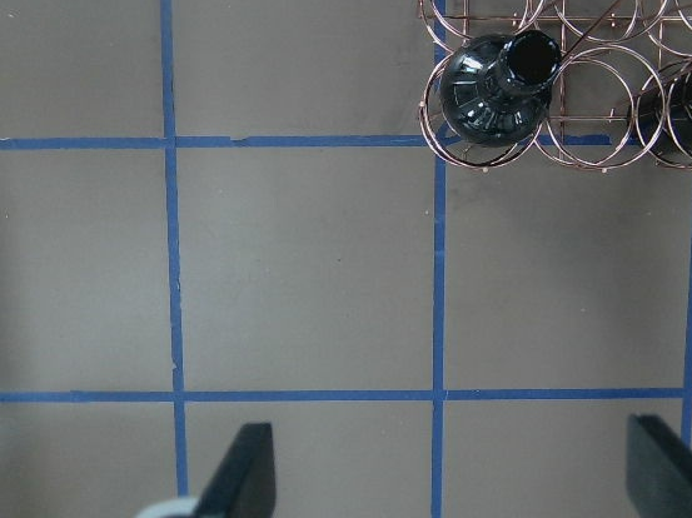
(1) Sideways and up-down adjustment to point the claw at the bottle at 513,108?
Solution: Right 54 mm / up 107 mm
(2) Question for the scene: gripper goes 300 mm ahead in its facing direction — is the bottle at 513,108 still beyond it? Return a boolean.
Solution: False
